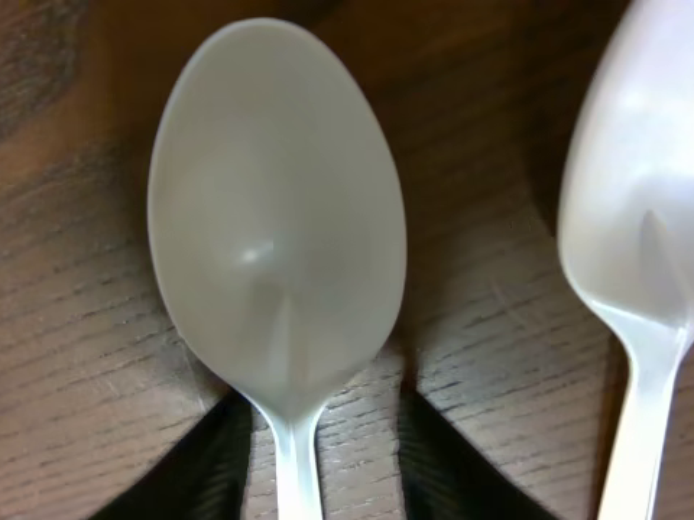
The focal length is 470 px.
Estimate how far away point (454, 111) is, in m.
0.071
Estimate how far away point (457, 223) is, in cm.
7.9
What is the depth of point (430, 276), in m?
0.083
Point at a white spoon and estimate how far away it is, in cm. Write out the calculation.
Pixel: (279, 228)
Endpoints: (160, 286), (406, 251)
Size in the image = √((406 − 160)² + (286 − 251)²) = 248 px
Real size ≈ 4.3 cm
Distance from the camera = focal length × real size ÷ size in the image = 470 × 4.3 ÷ 248 = 8.1 cm
